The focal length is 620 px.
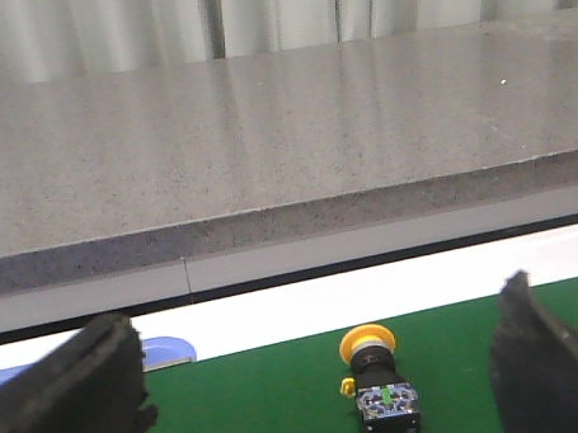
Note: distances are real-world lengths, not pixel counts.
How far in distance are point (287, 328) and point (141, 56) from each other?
746mm

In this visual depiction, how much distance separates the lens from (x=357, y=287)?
25.05 inches

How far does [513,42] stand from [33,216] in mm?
808

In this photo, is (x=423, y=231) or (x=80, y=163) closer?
(x=423, y=231)

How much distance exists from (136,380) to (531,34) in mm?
1121

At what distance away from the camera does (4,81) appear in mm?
1136

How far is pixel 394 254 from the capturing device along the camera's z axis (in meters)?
0.679

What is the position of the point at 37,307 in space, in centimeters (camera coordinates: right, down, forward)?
(-24.4, 8.9, 62.3)

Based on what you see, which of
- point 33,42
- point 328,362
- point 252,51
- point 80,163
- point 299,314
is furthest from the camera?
point 252,51

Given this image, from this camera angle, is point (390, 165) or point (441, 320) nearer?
point (441, 320)

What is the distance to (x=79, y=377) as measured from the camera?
89mm

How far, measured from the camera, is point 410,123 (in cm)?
76.5

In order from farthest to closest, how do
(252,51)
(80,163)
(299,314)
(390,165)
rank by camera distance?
1. (252,51)
2. (80,163)
3. (390,165)
4. (299,314)

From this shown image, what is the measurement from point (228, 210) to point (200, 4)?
0.629 metres

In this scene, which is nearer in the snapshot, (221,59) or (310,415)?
(310,415)

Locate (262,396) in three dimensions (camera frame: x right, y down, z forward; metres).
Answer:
(-0.018, 0.123, 0.430)

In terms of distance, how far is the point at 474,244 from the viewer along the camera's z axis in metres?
0.688

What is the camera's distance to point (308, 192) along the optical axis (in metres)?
0.634

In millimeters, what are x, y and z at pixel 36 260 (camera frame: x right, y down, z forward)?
(-234, 41, 592)

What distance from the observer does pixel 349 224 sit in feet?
2.091

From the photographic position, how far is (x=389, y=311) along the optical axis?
1.957ft

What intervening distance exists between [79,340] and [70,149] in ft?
2.541

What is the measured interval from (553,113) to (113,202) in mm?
517
